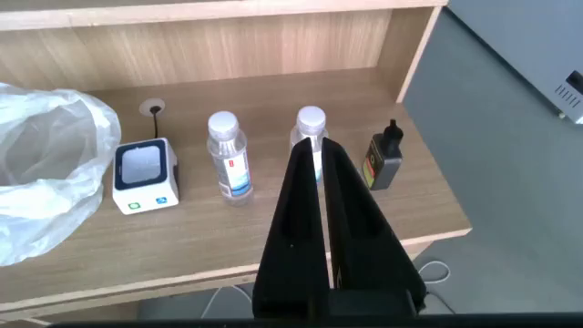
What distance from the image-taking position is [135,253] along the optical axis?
480 millimetres

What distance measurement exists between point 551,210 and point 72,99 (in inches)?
81.53

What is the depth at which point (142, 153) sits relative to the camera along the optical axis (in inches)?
20.64

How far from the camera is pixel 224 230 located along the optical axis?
1.691 ft

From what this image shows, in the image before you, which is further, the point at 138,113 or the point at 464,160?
the point at 464,160

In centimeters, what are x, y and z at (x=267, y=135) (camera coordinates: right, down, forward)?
(-5.0, -6.0, 65.0)

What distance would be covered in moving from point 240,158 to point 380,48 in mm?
530

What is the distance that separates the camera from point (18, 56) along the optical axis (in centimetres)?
61.0

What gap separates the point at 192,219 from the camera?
1.712 ft

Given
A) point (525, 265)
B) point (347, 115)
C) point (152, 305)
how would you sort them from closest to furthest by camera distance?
1. point (347, 115)
2. point (152, 305)
3. point (525, 265)

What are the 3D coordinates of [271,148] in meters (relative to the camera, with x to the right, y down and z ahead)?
(-0.039, -0.029, 0.629)

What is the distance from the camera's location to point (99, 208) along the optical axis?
519 mm

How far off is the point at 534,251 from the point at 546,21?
147.5 centimetres

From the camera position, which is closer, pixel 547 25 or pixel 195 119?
pixel 195 119

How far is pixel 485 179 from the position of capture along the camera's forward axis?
163.1 centimetres

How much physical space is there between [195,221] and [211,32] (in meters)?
0.404

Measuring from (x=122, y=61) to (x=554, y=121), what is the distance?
2.431 m

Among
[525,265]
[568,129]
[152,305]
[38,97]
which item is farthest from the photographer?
[568,129]

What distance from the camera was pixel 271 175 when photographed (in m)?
0.589

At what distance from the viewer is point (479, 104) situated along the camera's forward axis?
1956 millimetres

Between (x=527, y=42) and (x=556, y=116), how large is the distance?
21.12 inches

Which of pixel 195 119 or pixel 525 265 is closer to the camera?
pixel 195 119

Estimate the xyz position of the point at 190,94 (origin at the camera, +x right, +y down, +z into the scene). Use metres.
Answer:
(-0.238, -0.164, 0.708)
